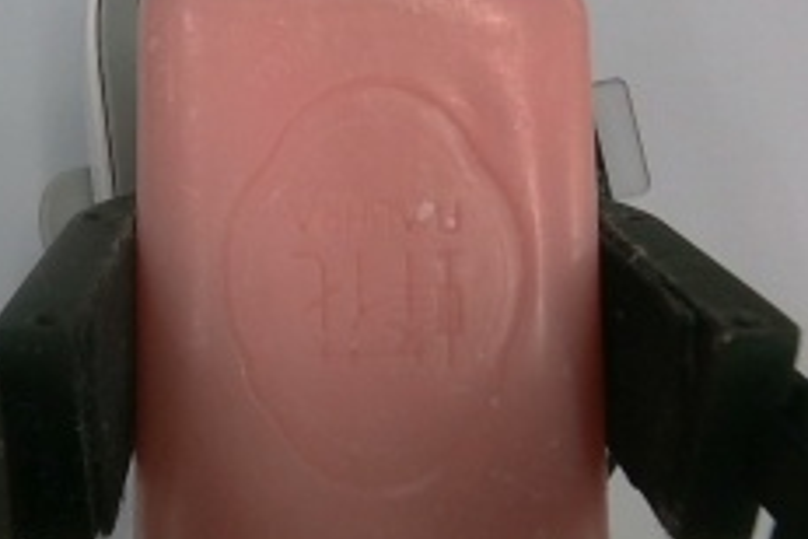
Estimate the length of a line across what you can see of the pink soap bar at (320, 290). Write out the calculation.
Actual size ≈ 4.5 cm
Edge pixels: (141, 290), (596, 290)
Apparent size = 596 - 141 = 455 px
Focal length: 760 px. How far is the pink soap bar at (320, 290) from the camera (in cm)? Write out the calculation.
Distance = focal length · actual size / apparent size = 760 · 4.5 / 455 = 7.5 cm
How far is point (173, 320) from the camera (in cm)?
7.3
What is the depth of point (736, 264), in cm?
19.8
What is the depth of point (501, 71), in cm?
7.2
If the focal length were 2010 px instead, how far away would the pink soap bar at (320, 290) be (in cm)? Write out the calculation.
Distance = focal length · actual size / apparent size = 2010 · 4.5 / 455 = 19.9 cm
